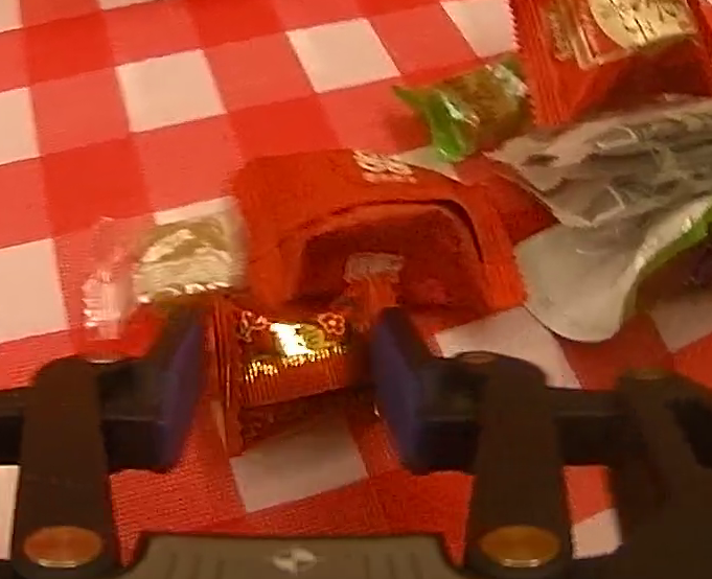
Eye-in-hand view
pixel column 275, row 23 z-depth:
23.5cm
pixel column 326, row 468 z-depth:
16.6cm
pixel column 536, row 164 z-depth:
18.9cm
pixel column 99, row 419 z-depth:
8.6cm
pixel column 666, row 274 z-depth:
16.9cm
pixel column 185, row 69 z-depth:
22.1cm
